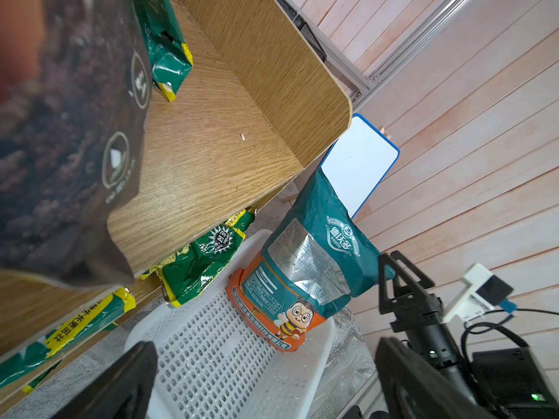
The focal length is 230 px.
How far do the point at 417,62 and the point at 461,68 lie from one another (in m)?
0.11

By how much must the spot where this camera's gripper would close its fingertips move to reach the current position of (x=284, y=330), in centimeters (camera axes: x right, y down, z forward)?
(1.3, 16.0, 34.0)

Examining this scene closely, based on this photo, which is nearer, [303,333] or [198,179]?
[198,179]

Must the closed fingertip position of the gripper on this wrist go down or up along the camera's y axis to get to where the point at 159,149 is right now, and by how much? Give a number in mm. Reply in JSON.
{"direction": "up", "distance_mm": 89}

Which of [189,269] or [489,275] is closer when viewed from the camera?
[189,269]

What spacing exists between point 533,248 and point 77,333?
809 millimetres

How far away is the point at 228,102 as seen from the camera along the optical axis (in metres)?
0.23

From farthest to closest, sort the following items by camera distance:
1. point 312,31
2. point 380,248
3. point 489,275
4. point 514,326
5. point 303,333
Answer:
point 380,248 → point 514,326 → point 312,31 → point 303,333 → point 489,275

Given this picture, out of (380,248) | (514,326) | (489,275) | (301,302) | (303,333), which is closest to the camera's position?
(489,275)

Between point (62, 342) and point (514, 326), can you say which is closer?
point (62, 342)

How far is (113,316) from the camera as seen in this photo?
20.1 cm

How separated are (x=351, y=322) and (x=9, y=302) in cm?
80.2

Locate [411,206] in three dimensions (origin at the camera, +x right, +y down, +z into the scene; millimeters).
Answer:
(377, -7, 701)

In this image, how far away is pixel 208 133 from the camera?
0.620 ft

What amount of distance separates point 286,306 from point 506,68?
68.9cm

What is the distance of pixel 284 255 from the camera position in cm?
40.9

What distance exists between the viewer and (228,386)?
1.328ft

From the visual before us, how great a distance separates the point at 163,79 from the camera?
6.56 inches

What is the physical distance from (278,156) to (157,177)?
134mm

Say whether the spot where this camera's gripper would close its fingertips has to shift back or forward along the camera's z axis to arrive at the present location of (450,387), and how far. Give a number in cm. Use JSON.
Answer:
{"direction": "back", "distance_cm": 2.6}

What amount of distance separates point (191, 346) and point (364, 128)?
1.703ft

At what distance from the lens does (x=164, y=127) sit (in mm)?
161

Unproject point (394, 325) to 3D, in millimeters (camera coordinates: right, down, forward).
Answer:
(163, 156, 340)

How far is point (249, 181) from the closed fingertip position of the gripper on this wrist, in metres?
0.13

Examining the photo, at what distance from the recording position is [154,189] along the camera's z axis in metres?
0.13

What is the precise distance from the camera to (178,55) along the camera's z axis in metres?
0.16

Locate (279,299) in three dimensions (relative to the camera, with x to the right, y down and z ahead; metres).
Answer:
(-0.001, 0.150, 0.416)
